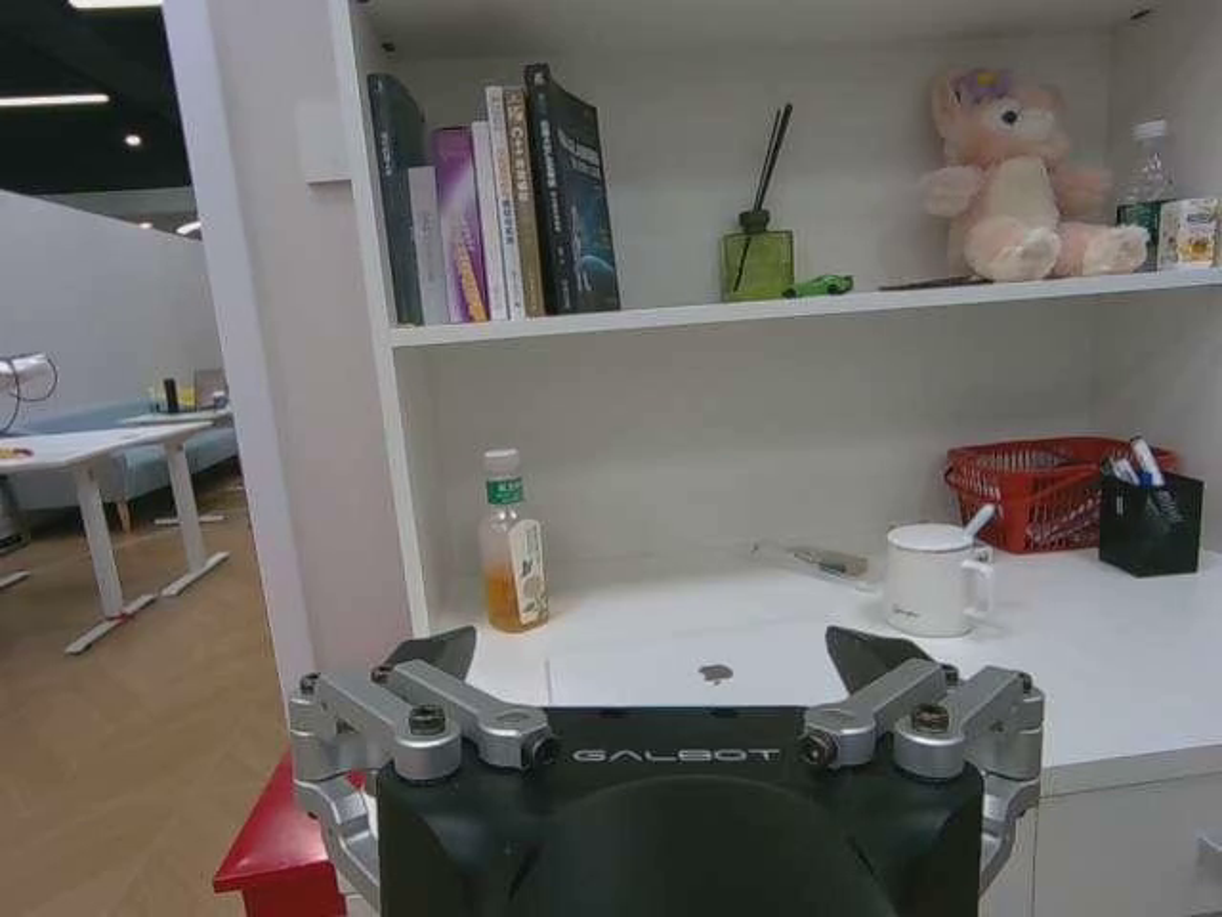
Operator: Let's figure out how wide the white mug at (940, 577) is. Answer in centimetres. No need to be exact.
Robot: around 10 centimetres
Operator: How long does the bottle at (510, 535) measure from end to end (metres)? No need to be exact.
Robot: around 0.20 metres
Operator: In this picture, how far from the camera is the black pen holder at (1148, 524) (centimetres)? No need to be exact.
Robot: around 84 centimetres
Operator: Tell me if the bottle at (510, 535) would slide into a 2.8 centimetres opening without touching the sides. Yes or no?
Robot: no
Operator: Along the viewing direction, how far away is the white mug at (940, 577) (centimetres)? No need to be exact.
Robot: around 74 centimetres
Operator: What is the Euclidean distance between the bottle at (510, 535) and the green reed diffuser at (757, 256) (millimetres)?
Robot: around 483 millimetres
